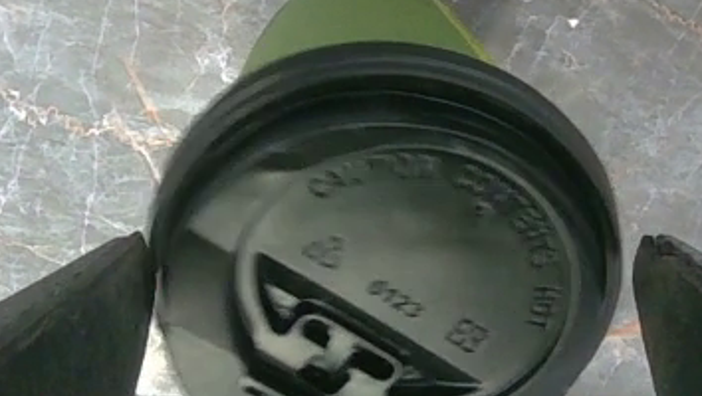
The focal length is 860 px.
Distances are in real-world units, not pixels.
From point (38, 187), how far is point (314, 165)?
0.163 meters

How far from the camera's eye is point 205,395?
0.162m

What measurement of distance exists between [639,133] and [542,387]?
142 millimetres

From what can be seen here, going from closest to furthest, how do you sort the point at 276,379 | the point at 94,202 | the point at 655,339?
the point at 655,339, the point at 276,379, the point at 94,202

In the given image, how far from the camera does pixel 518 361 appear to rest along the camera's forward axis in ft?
0.507

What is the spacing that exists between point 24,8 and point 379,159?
152 mm

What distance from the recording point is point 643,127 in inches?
10.79

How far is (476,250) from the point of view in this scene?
0.145 metres

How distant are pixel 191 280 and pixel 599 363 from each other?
0.216 metres

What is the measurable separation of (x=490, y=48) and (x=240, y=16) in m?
0.075

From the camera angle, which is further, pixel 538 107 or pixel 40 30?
pixel 40 30

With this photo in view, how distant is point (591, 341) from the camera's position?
156mm

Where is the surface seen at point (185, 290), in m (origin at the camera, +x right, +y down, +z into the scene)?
(-0.029, 0.016, 0.154)

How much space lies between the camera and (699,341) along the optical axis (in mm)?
117

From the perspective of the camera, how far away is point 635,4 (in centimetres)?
25.3

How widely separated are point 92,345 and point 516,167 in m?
0.070

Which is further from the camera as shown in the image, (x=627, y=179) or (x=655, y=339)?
(x=627, y=179)

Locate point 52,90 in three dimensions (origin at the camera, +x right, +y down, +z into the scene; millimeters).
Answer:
(-88, -32, 259)

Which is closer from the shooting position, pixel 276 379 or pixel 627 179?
pixel 276 379

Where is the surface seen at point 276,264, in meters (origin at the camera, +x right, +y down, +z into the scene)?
(-0.012, 0.011, 0.149)

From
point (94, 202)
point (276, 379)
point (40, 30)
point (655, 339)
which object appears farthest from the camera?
point (94, 202)

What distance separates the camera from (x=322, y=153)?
0.458 feet

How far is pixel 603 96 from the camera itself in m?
0.268
